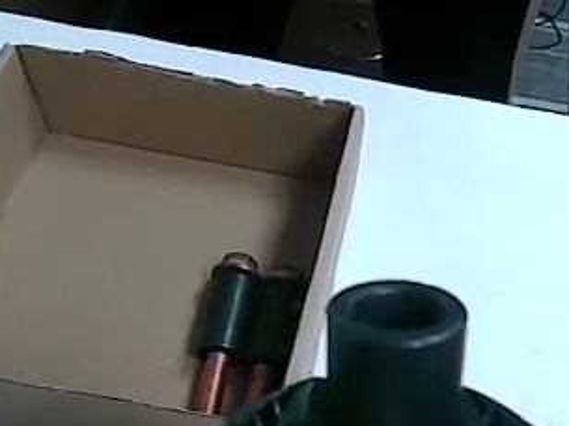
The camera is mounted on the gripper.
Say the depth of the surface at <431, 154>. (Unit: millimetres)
Around 402mm.

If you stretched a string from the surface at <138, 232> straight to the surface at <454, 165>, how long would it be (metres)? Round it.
That's roughly 0.15m.

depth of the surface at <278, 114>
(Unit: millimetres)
About 367mm from the camera.

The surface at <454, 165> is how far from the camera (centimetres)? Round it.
The depth is 40cm.

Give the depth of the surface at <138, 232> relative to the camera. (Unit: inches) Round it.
The surface at <138, 232> sits about 15in away.

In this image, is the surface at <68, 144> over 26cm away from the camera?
Yes.

